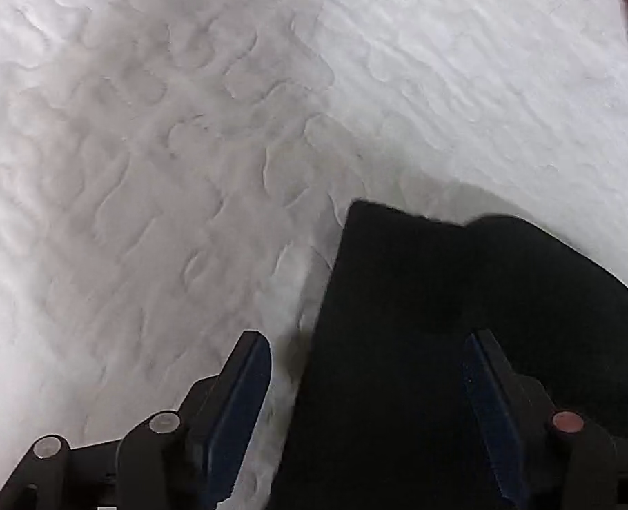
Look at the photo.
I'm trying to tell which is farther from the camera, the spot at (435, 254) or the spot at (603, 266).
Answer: the spot at (603, 266)
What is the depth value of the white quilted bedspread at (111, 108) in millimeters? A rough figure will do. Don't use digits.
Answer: one hundred thirty-two millimetres
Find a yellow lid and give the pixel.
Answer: yellow lid not visible
